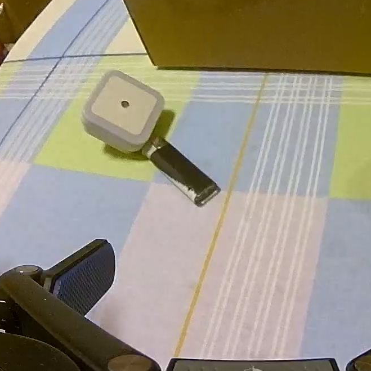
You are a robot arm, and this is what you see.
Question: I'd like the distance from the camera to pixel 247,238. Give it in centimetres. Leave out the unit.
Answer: 29.4

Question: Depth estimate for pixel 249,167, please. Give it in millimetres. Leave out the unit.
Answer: 332

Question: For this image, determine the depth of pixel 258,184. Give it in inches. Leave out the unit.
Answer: 12.6

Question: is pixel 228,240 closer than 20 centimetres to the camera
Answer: No

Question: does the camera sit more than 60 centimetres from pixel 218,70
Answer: No

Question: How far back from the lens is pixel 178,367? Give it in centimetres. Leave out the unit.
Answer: 6.1

